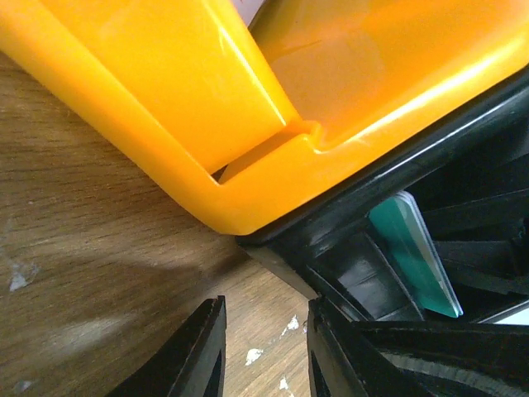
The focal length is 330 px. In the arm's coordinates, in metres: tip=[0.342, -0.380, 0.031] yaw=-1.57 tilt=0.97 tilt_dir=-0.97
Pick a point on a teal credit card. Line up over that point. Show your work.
Teal credit card: at (395, 218)
Where the gripper would land: (223, 307)
Gap right in the image ≈ 0.011 m
Gap up in the image ≈ 0.029 m
Image right, in the arm's axes = (cos(yaw), sin(yaw)) = (cos(-1.57), sin(-1.57)) = (0.001, -1.000)
Image up, in the arm's axes = (-sin(yaw), cos(yaw)) = (1.000, 0.001)
Move = gap right * image right + gap up * image up = 0.011 * (0.001, -1.000) + 0.029 * (1.000, 0.001) = (0.029, -0.011) m
Goal = tip + move = (0.342, -0.380) + (0.029, -0.011) = (0.371, -0.391) m
Distance to move = sqrt(0.029^2 + (-0.011)^2) = 0.031 m
Lined up to begin with (within 0.02 m)? 0.031 >= 0.02, so no
